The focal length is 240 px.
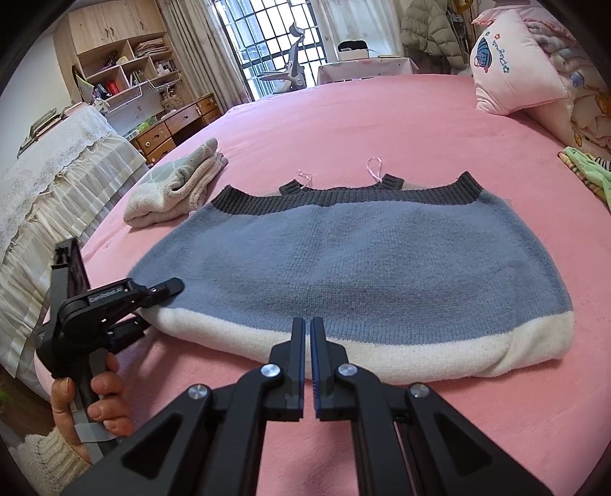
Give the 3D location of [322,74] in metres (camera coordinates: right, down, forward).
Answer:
(0.109, -1.313, 1.236)

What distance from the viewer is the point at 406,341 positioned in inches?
5.65

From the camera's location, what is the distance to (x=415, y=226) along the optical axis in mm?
201

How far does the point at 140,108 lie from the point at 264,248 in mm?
2526

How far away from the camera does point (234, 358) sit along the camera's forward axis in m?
0.188

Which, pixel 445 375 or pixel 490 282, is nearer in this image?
pixel 445 375

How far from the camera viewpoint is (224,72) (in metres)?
1.643

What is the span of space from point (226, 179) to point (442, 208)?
0.410 m

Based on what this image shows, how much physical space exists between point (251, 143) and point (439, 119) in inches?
19.83

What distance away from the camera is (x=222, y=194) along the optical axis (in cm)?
32.1

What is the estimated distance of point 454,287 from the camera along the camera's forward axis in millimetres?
155

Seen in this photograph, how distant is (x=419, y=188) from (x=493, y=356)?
229mm

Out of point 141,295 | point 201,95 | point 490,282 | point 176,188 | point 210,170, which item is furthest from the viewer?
point 201,95

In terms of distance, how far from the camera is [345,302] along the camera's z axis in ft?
0.567

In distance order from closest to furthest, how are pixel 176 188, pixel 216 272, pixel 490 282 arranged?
pixel 490 282 < pixel 216 272 < pixel 176 188

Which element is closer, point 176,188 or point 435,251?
point 435,251

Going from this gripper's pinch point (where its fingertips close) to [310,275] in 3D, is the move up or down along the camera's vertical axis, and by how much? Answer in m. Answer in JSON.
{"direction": "up", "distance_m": 0.026}

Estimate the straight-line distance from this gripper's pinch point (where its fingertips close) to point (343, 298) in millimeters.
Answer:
53

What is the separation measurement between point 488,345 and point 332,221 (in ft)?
0.603

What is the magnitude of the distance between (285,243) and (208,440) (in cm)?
19.2

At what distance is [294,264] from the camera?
20.6 cm

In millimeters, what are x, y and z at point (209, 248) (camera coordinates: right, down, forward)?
(-114, -16, 256)

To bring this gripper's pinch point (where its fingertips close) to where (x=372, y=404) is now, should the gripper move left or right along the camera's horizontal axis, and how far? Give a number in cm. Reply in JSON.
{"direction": "right", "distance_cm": 1.9}

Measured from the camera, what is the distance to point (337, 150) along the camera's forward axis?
0.406 m

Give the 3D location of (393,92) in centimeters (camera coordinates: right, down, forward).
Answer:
(33.6, -65.6, 67.9)

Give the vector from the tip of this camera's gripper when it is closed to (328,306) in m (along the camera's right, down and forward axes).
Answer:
(0.016, -0.003, 0.045)

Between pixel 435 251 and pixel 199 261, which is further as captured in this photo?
pixel 199 261
